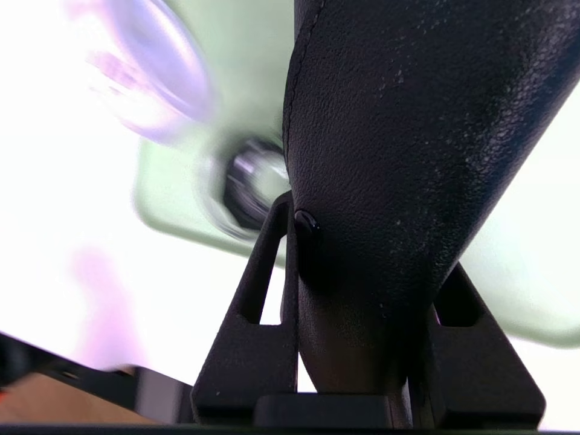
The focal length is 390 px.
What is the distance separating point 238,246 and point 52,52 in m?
0.247

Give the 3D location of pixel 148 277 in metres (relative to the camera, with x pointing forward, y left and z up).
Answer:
(0.369, 0.130, -0.056)

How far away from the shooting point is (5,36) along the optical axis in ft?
1.245

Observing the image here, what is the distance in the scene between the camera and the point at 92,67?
0.355 metres

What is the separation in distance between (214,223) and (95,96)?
0.158m

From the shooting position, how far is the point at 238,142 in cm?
32.0

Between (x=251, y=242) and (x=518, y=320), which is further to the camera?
(x=251, y=242)

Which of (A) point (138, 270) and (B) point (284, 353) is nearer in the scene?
(B) point (284, 353)

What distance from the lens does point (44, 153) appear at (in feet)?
1.264

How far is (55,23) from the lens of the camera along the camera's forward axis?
360 mm

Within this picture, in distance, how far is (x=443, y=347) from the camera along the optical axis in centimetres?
7.3

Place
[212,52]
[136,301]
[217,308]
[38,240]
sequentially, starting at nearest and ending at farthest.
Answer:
[212,52] → [217,308] → [136,301] → [38,240]

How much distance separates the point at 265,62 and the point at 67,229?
0.252m

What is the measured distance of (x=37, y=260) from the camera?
408 millimetres

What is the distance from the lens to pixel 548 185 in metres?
0.256

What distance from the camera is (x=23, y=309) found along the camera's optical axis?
1.390 ft

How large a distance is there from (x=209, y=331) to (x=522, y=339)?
0.839 feet

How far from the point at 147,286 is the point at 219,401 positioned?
0.332 meters

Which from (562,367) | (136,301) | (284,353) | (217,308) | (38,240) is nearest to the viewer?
(284,353)

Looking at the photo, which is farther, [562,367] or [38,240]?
[38,240]

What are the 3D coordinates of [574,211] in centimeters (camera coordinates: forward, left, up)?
(25.3, -19.2, 0.4)

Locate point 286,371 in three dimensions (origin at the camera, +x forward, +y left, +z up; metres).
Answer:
(0.067, 0.001, -0.027)

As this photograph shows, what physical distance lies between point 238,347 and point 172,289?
308 millimetres
